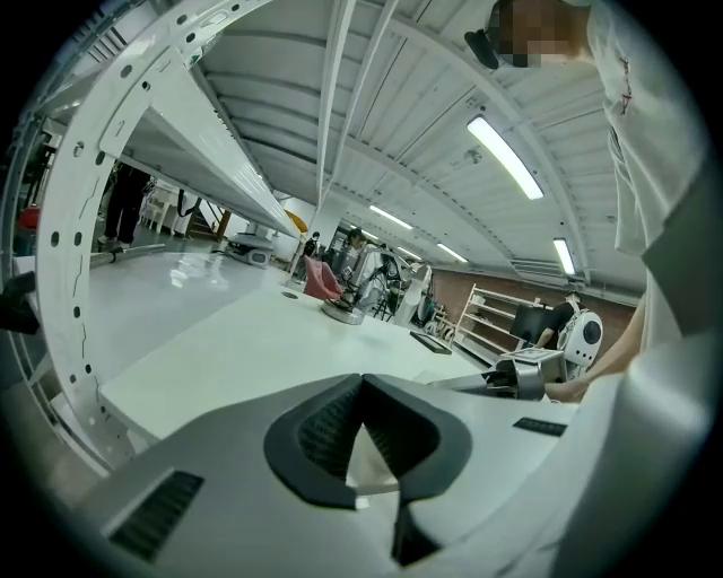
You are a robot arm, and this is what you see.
The range from the camera to the spot at pixel (470, 378) is 161 millimetres.
In camera coordinates, the spot at pixel (420, 350) has a depth of 504 millimetres.
Seen from the camera, the spot at pixel (481, 356) lies at a depth of 4014 millimetres.
From where the picture was taken, the spot at pixel (476, 184) is about 2027 millimetres away.
As far as I can tell, the spot at pixel (429, 173) is 2285 millimetres from the camera.
